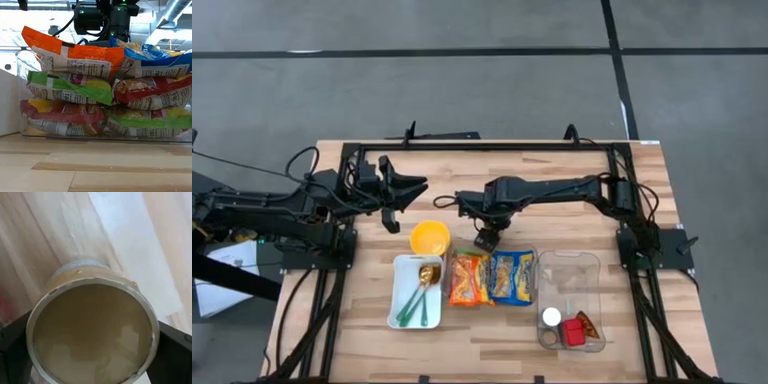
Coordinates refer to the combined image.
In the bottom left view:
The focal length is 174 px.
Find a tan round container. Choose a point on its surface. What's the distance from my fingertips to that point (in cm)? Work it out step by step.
Where the fingertips would meet: pixel (87, 318), depth: about 10.9 cm
Tan round container: pixel (92, 327), depth: about 7.9 cm
Forward = object depth - fingertip depth = 7.9 - 10.9 = -3.0 cm
Right of the fingertips: about -0.1 cm
Down from the fingertips: about -0.1 cm
Total distance = sqrt(forward^2 + right^2 + down^2) = sqrt((-3.0)^2 + (-0.1)^2 + (-0.1)^2) = 3.0 cm
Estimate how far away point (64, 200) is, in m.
0.159
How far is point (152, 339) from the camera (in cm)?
7.5
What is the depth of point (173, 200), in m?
0.158
